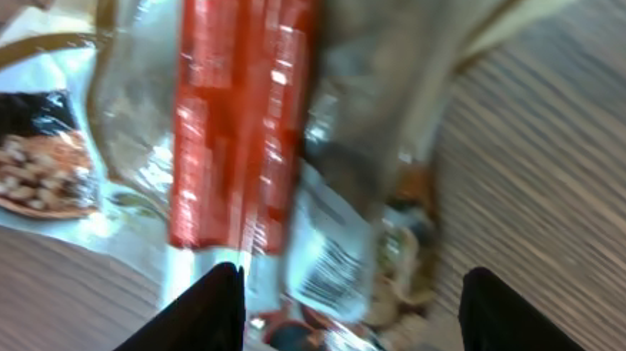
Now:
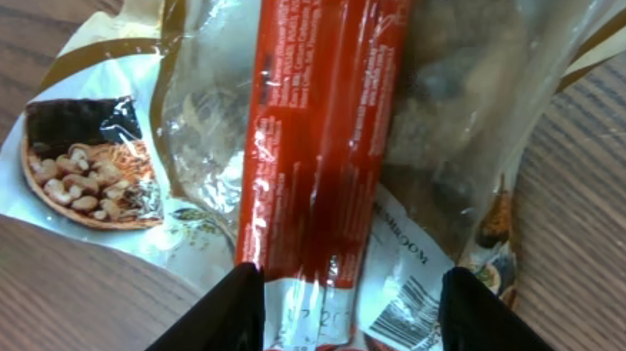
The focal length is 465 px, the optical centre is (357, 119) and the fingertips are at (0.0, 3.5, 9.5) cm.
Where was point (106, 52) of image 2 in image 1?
[39, 46]
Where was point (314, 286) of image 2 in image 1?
[245, 254]
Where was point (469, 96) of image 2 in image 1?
[376, 74]
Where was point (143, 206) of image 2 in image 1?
[82, 195]
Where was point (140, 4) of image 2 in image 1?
[72, 0]
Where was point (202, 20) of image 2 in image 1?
[134, 15]
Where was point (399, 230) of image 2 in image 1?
[318, 197]
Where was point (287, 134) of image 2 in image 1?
[212, 113]
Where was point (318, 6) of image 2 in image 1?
out of view
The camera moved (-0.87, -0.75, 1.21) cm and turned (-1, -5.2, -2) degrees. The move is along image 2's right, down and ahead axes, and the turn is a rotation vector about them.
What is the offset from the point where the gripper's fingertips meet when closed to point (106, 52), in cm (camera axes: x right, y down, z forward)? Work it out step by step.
Same point in image 1: (39, 46)
Lens distortion: small
Without the rotation = (39, 46) rotated by (1, 5.2, 2) degrees = (99, 32)
Parallax in y = 32 - 52 = -20 px
Pixels from centre = 32 - 119 = -87 px
Depth = (focal length · move down - pixels from centre · move ahead) / parallax = (465 · (-0.75) - (-87) · 1.21) / (-20) = (-348.75 - (-105.27)) / (-20) = -243.48 / (-20) = 12.2 cm
Right of the camera = (x - centre x) · depth / focal length = (106 - 357) · 12.2 / 465 = -6.6 cm
Down from the camera = (y - centre y) · depth / focal length = (52 - 119) · 12.2 / 465 = -1.8 cm
From the fingertips = (right, down, depth) - fingertips = (-6.6, -1.8, 12.2) - (0.0, 3.5, 9.5) = (-6.6, -5.3, 2.7) cm
Between the fingers? no
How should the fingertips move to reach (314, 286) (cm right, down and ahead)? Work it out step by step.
Same point in image 1: (245, 254)
Lens distortion: small
Without the rotation = (245, 254) rotated by (1, 5.2, 2) degrees = (285, 240)
Parallax in y = 240 - 286 = -46 px
Pixels from centre = 240 - 119 = 121 px
Depth = (focal length · move down - pixels from centre · move ahead) / parallax = (465 · (-0.75) - 121 · 1.21) / (-46) = (-348.75 - 146.41) / (-46) = -495.16 / (-46) = 10.8 cm
Right of the camera = (x - centre x) · depth / focal length = (314 - 357) · 10.8 / 465 = -1.0 cm
Down from the camera = (y - centre y) · depth / focal length = (286 - 119) · 10.8 / 465 = 3.9 cm
From the fingertips = (right, down, depth) - fingertips = (-1.0, 3.9, 10.8) - (0.0, 3.5, 9.5) = (-1.0, 0.4, 1.3) cm
Between the fingers? maybe
